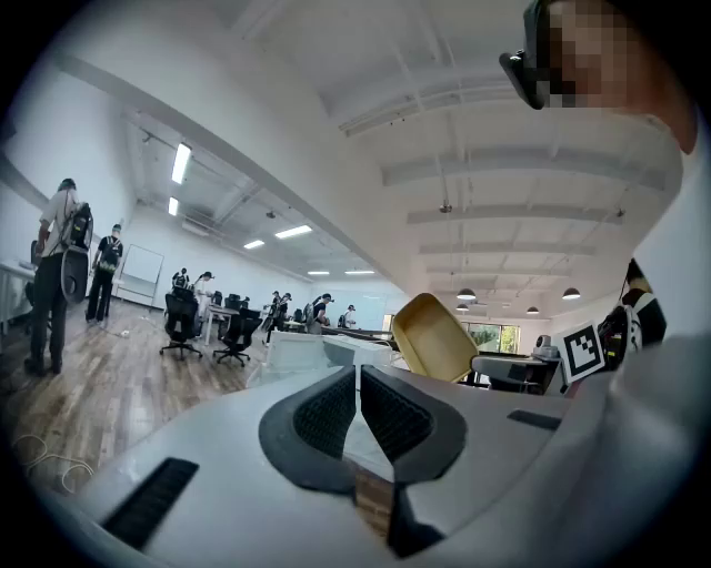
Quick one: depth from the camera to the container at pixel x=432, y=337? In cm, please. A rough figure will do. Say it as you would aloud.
twenty-eight centimetres

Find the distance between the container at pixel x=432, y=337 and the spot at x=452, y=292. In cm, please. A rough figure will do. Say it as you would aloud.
seven hundred seventeen centimetres

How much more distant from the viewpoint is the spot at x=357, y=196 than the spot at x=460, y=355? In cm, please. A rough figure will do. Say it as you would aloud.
one hundred ninety-seven centimetres

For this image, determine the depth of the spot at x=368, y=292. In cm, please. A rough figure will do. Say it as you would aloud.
six hundred twenty-nine centimetres

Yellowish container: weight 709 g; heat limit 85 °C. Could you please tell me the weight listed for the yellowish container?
709 g

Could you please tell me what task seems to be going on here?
Handling containers with a gripper

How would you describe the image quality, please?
Fisheye distortion with dark corners, slightly soft

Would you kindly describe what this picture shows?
A fisheye view past a gripper's dark jaws shows a yellowish container and a clear one, with several people, office chairs and desks in a large white room with a wood-look floor.

